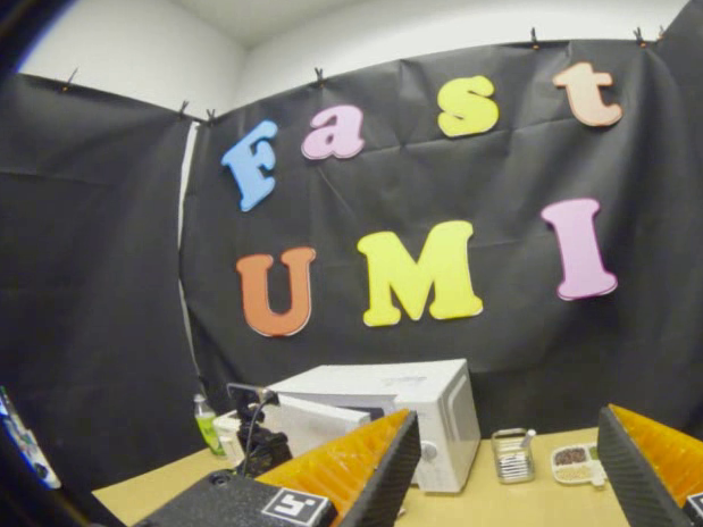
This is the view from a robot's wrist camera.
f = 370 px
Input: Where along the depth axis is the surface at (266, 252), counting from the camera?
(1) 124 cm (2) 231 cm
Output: 1
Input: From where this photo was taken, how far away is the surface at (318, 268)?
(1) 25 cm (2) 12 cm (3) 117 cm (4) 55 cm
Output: 3
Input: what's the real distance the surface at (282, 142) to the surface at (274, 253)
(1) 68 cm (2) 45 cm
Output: 2
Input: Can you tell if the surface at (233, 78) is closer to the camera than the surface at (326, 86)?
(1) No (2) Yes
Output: 1
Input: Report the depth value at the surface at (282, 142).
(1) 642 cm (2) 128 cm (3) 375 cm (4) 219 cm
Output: 2
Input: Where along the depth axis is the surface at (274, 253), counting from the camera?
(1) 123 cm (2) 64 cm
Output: 1
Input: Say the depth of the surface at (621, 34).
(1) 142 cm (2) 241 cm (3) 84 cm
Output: 3
